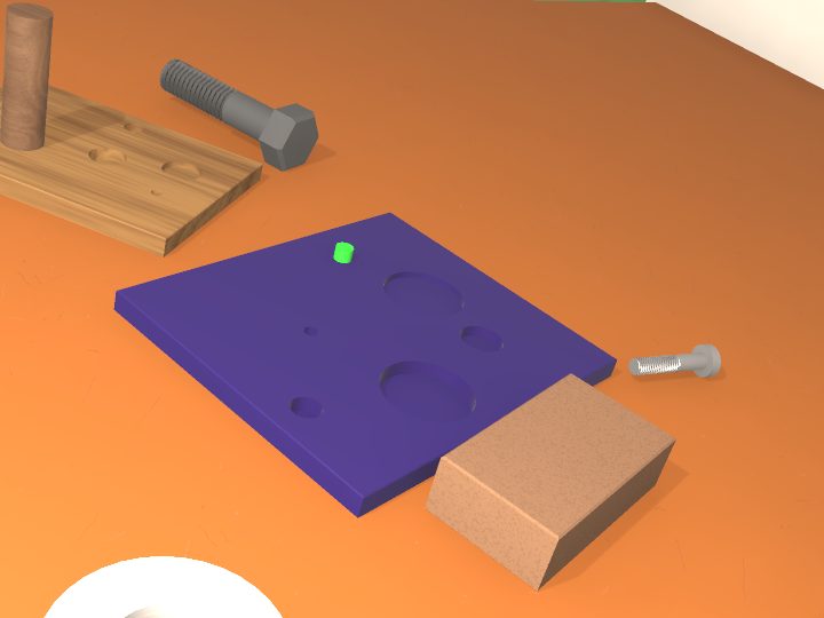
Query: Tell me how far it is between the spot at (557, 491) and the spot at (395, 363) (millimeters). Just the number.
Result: 99
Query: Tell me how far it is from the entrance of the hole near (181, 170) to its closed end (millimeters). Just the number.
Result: 3
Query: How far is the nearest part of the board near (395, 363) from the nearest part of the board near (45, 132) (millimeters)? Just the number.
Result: 24
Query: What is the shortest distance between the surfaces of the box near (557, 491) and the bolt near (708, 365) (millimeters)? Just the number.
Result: 57
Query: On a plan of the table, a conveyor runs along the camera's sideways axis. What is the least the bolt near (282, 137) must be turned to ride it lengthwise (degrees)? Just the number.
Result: 35
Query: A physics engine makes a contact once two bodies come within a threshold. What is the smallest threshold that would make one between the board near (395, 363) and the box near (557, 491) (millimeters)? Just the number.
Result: 5
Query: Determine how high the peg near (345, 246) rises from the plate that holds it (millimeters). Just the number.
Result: 6
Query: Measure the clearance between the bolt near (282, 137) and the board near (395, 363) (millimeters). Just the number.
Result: 67
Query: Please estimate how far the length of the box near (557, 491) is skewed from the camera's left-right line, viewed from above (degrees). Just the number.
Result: 51
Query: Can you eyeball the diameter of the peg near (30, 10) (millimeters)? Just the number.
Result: 20
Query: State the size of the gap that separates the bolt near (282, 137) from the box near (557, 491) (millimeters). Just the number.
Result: 218
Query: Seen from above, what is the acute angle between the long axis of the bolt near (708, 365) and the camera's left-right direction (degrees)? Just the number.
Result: 25
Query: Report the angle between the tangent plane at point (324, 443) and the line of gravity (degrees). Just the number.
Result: 90
